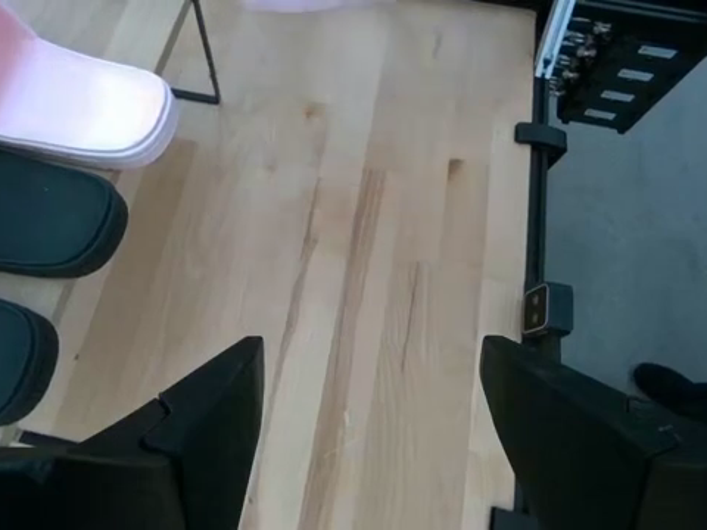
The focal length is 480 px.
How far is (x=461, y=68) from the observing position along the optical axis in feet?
1.979

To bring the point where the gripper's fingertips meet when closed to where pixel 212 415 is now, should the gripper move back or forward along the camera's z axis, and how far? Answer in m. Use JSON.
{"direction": "back", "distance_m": 0.040}

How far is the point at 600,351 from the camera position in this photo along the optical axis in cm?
138.6

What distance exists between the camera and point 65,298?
1.037ft

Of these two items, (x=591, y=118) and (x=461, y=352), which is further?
(x=591, y=118)

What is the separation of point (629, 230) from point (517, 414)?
5.468ft

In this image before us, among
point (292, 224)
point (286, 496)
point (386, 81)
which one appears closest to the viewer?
point (286, 496)

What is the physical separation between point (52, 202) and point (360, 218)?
0.976 ft

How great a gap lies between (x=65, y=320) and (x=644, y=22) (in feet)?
2.566

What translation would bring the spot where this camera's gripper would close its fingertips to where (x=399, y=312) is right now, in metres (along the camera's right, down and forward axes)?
(0.042, 0.028, 0.376)

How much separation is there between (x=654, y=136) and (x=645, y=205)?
0.279 m

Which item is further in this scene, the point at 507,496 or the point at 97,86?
the point at 507,496

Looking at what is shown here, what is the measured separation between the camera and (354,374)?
18.13 inches

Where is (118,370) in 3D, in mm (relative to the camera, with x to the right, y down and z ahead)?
(-225, 101, 443)

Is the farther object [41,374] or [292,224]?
[292,224]

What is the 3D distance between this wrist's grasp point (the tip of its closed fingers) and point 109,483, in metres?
0.072

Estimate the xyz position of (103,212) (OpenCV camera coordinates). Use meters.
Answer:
(-0.164, -0.034, 0.303)

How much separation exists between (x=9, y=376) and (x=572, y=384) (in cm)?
30.0

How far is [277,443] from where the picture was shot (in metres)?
0.433

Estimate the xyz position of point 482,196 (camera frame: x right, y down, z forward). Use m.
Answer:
(0.143, -0.076, 0.541)

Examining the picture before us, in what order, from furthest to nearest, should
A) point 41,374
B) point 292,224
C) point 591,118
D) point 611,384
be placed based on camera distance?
point 611,384 → point 591,118 → point 292,224 → point 41,374

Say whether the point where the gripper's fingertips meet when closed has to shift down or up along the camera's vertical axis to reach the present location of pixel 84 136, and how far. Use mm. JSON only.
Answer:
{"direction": "up", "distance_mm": 111}

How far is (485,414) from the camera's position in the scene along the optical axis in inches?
18.07

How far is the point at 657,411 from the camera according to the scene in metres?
0.071

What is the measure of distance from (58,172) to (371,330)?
0.991ft

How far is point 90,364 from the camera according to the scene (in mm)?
442

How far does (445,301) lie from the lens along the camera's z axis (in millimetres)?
494
